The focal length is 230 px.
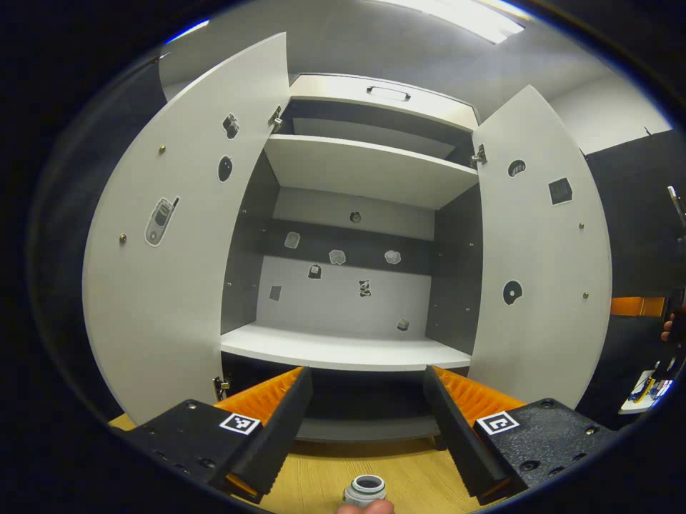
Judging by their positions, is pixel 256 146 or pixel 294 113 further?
pixel 294 113

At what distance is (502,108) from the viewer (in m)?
0.294

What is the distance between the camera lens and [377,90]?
45.0 centimetres

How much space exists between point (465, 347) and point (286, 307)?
451mm

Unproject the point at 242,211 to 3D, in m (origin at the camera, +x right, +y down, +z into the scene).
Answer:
(-0.196, -0.098, 0.404)

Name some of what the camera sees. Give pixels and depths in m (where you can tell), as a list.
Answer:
- cabinet (350, 214): 0.628 m
- desk (414, 478)

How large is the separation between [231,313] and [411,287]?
0.470 metres

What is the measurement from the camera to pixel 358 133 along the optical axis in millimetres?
577

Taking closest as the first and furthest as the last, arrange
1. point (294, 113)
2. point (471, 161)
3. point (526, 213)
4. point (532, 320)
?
point (532, 320)
point (526, 213)
point (471, 161)
point (294, 113)

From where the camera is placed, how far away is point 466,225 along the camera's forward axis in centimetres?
46.4

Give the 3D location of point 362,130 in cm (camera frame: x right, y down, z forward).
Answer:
(4.5, -40.9, 55.9)

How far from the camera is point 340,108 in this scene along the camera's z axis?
0.477 m

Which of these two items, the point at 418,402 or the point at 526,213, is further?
the point at 418,402

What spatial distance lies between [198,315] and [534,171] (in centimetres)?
55.1

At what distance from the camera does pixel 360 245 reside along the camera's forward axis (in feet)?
2.029

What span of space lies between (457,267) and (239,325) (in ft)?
1.720

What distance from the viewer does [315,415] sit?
38.1cm

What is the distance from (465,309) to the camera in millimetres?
417
